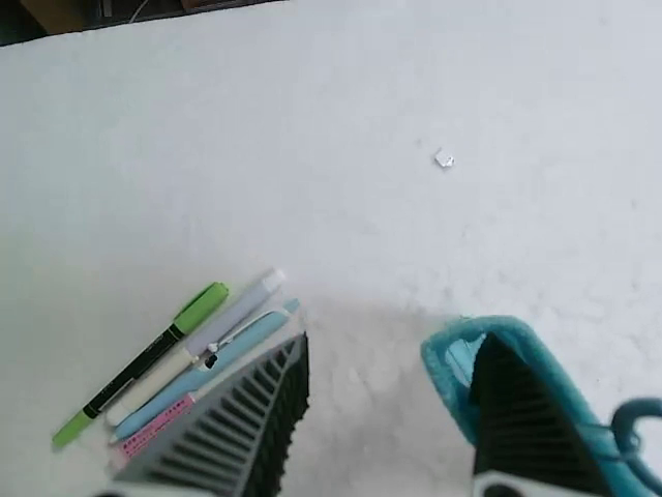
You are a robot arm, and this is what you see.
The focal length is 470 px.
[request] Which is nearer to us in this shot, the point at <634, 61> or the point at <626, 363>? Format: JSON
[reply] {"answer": "point at <626, 363>"}
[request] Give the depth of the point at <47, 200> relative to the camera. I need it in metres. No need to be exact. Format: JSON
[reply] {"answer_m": 0.35}
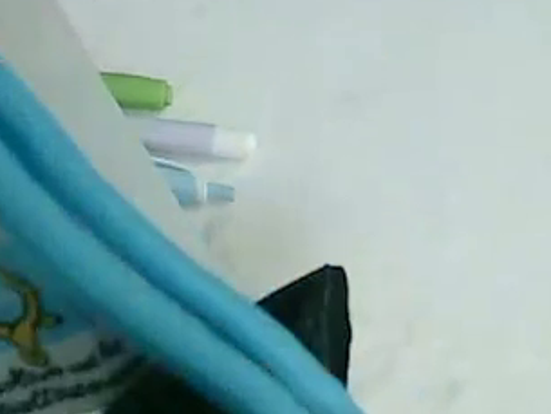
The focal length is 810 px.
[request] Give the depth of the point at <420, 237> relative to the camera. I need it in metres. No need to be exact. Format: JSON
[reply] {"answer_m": 0.30}
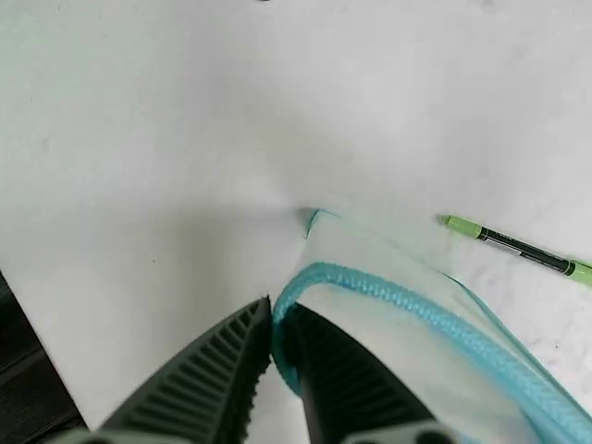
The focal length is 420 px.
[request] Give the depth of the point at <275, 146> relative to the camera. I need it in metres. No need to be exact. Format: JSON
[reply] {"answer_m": 0.31}
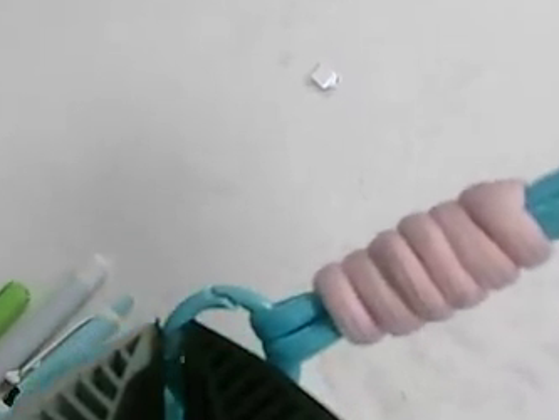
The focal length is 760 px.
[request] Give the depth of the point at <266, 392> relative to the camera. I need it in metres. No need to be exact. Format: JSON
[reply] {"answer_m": 0.11}
